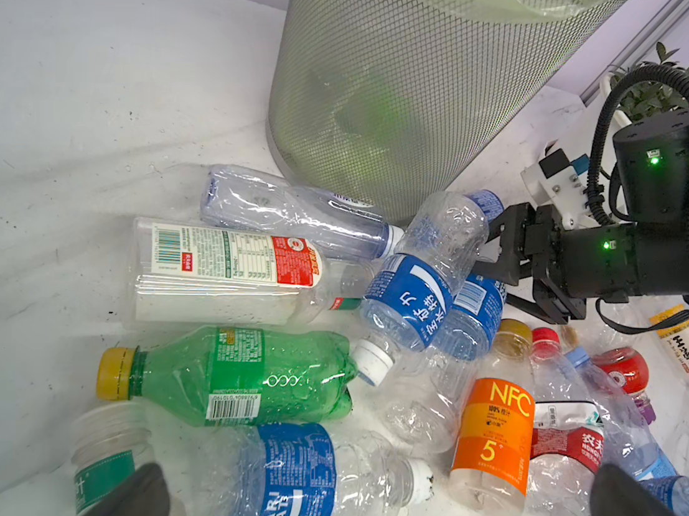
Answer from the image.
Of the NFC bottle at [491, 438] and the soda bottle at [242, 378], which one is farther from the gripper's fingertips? the NFC bottle
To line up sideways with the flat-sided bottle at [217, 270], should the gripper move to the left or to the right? left
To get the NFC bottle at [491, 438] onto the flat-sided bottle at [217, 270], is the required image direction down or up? up
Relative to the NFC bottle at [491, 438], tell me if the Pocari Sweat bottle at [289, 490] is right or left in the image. left
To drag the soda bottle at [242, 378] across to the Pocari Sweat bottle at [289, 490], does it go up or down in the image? down
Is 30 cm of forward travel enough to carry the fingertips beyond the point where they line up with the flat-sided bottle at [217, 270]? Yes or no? yes
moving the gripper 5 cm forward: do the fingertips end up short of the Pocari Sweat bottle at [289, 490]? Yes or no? yes
